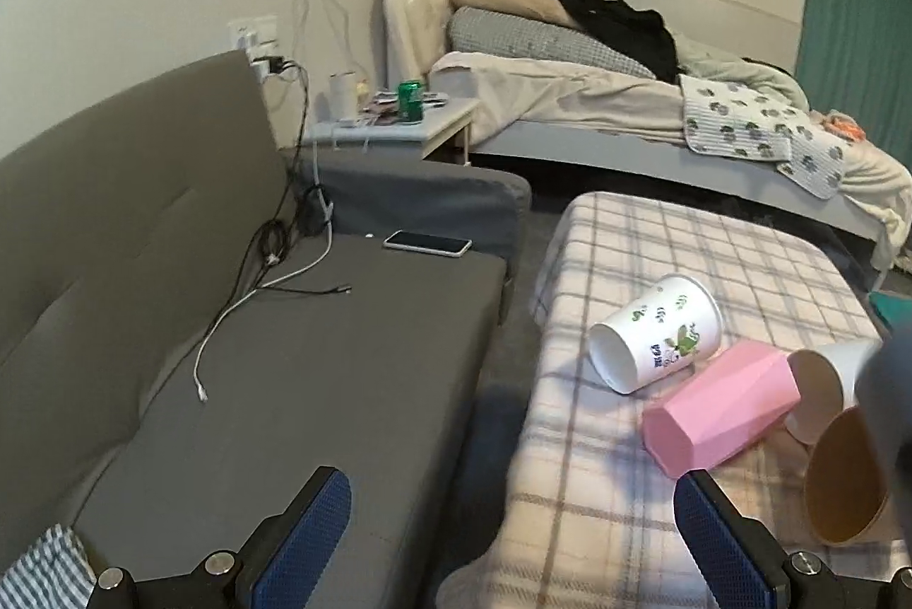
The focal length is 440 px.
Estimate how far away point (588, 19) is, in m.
1.301
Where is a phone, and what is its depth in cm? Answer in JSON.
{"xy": [429, 242], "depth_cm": 83.0}
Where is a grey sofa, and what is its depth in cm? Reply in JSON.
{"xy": [280, 365], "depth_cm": 57.8}
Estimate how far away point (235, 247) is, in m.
0.661
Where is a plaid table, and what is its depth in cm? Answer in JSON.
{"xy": [669, 238], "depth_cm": 49.3}
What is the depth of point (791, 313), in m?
0.396
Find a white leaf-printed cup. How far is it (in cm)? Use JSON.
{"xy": [658, 344], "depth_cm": 27.5}
